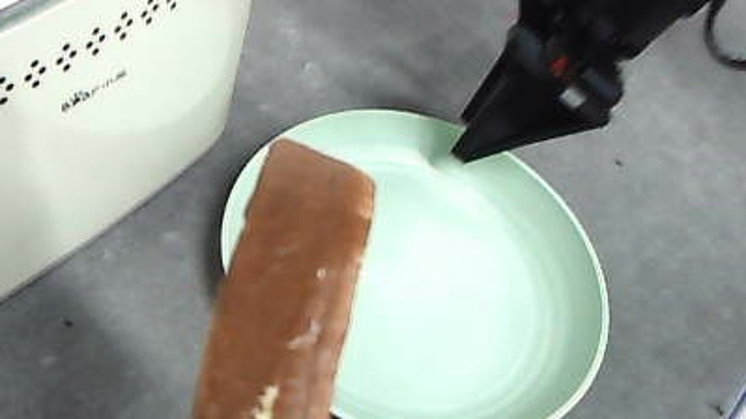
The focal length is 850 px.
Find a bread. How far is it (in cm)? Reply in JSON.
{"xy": [283, 305], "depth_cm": 9.6}
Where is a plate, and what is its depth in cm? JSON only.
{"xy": [477, 333], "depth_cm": 44.0}
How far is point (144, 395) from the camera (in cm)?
39.4
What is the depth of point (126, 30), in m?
0.314
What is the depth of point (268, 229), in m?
0.104
